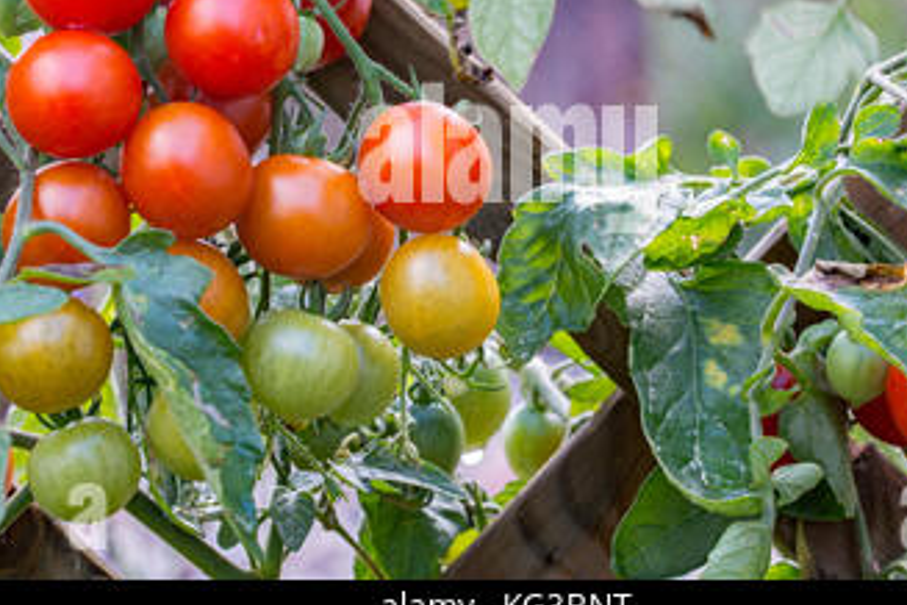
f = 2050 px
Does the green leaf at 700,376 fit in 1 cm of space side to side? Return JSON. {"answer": false}
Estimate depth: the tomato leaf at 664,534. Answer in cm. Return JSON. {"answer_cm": 50.3}
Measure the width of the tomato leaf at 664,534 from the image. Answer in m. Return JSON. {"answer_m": 0.026}
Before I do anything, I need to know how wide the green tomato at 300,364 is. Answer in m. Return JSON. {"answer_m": 0.025}
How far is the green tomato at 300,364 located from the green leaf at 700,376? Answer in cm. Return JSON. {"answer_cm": 10.7}
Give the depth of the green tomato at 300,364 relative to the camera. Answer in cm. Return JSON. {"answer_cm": 43.5}
